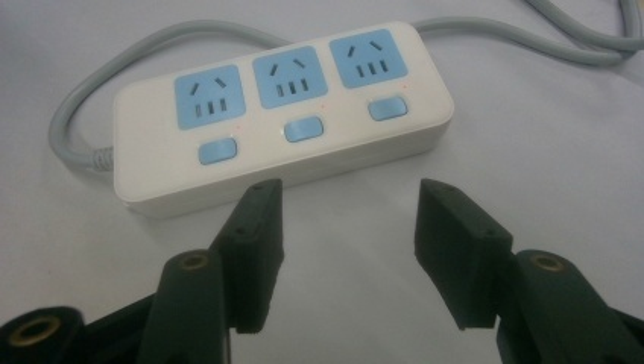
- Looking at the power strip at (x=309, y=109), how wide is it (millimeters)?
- 71mm
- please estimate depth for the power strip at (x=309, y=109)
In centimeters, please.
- 15.9cm
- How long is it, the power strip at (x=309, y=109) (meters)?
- 0.163m
